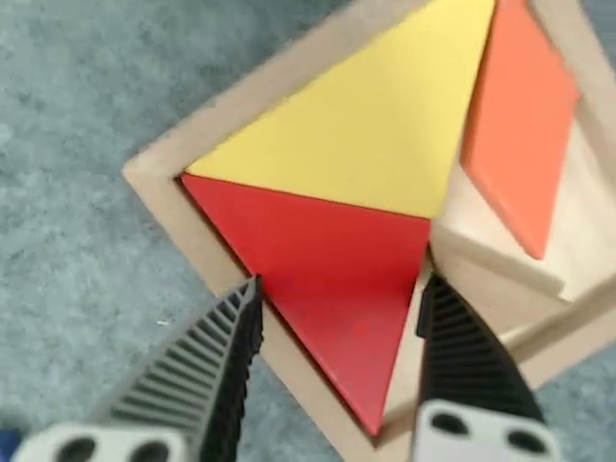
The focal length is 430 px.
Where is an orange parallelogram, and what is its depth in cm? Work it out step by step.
Position in the image: (520, 126)
Opposite edges: (468, 116), (568, 137)
Span in the image = sqrt((568 - 468)**2 + (137 - 116)**2) = 102 px
Real span ~ 2.7 cm
Depth = focal length * real span / span in the image = 430 * 2.7 / 102 = 11.4 cm
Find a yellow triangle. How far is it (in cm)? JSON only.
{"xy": [366, 144], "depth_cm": 11.4}
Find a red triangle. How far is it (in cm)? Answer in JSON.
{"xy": [327, 261], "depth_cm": 12.1}
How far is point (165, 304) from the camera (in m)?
0.130
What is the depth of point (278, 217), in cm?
11.7
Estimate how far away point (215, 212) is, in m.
0.117
